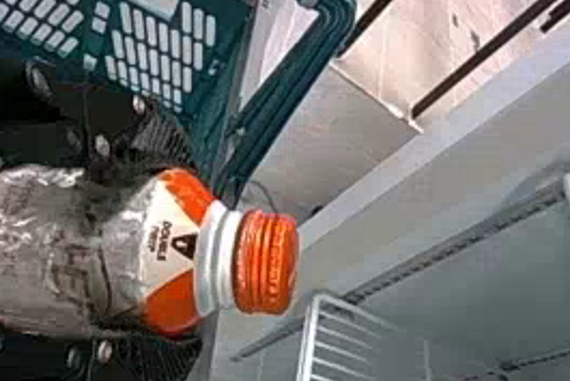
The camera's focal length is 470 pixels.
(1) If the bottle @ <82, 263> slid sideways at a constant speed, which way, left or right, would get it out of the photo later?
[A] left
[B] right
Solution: B
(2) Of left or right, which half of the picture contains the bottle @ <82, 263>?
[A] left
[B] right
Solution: A
